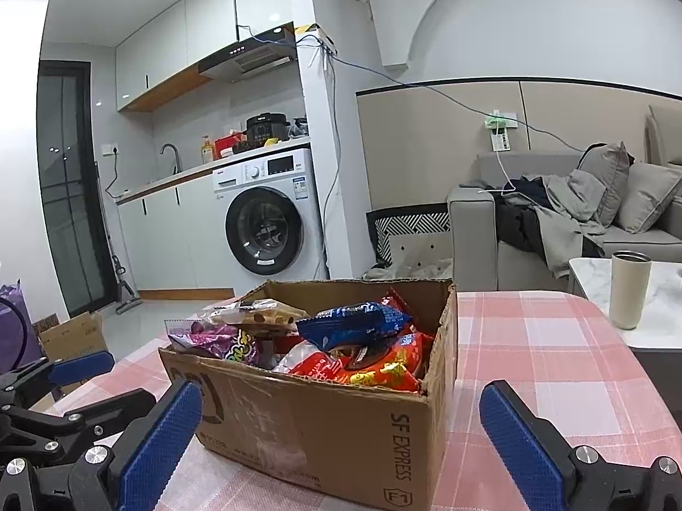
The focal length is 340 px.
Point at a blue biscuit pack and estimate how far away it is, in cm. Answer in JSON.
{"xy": [358, 321], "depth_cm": 23.2}
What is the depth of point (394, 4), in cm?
179.2
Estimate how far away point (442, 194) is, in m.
2.045
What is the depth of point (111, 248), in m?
2.442
